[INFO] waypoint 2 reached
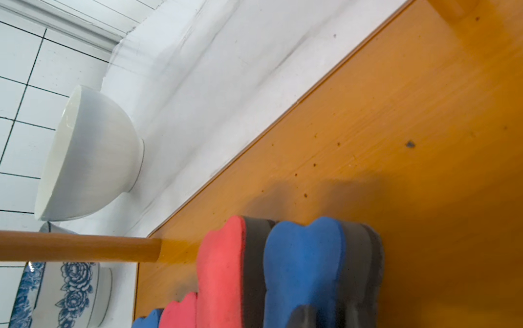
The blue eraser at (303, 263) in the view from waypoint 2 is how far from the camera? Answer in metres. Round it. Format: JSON {"estimate_m": 0.10}
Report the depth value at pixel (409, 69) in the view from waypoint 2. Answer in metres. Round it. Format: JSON {"estimate_m": 0.12}
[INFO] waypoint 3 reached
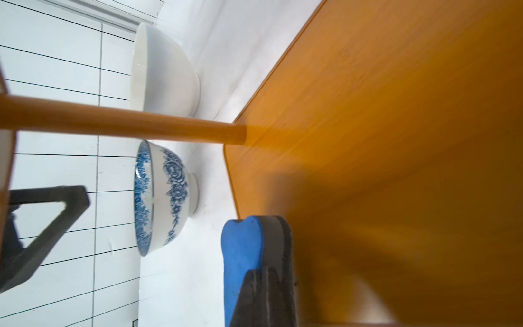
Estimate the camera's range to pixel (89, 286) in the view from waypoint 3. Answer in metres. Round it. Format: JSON {"estimate_m": 0.53}
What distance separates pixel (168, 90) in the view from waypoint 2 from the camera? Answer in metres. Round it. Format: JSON {"estimate_m": 0.37}
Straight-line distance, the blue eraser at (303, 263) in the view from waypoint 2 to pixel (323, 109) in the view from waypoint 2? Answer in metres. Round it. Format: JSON {"estimate_m": 0.08}
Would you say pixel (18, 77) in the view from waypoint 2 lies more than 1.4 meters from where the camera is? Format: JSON {"estimate": false}
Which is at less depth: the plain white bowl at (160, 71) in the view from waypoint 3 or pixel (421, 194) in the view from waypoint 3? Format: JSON {"estimate": "pixel (421, 194) in the view from waypoint 3"}
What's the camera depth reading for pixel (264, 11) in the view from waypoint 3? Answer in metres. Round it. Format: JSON {"estimate_m": 0.17}
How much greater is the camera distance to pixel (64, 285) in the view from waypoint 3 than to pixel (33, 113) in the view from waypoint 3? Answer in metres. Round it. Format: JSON {"estimate_m": 0.40}
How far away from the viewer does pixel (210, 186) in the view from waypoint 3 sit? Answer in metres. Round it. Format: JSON {"estimate_m": 0.23}
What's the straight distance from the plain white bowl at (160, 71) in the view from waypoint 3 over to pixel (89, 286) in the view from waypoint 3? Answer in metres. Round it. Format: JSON {"estimate_m": 0.58}
